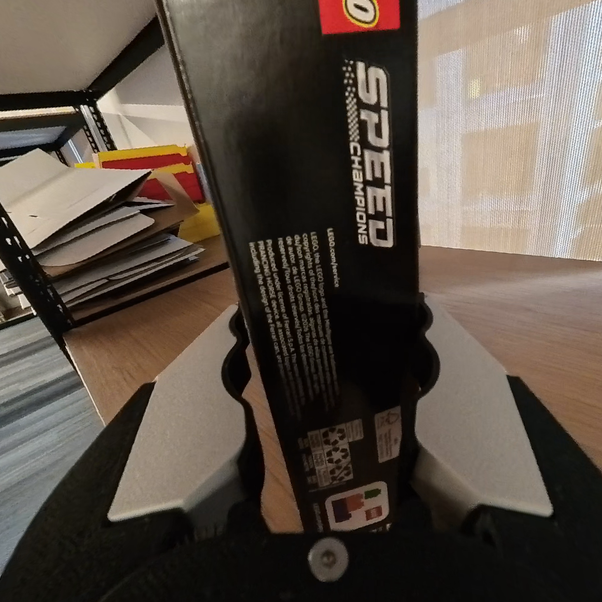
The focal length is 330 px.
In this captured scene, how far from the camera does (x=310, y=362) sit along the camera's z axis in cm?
11.0

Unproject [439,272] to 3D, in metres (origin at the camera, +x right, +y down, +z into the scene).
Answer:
(0.229, -0.046, 0.531)

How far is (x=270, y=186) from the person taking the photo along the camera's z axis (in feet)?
0.289

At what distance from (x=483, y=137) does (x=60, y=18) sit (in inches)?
41.87

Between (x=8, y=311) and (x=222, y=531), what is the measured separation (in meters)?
6.424

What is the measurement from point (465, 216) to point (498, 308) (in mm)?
255

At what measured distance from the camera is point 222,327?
0.114 m

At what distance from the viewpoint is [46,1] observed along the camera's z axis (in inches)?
33.62

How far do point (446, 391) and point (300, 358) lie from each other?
0.047 m

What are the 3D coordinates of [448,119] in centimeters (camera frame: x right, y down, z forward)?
(24.7, -29.7, 55.2)

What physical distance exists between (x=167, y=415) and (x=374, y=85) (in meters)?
0.094

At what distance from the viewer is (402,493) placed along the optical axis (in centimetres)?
12.9

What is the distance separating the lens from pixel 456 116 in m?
0.539

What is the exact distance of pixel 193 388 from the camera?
89 millimetres

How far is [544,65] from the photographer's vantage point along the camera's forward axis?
0.431 metres

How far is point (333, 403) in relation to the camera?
4.63 inches

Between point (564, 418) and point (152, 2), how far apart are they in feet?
4.065

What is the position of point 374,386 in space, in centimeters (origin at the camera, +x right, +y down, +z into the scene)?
(2.8, 3.2, 11.8)
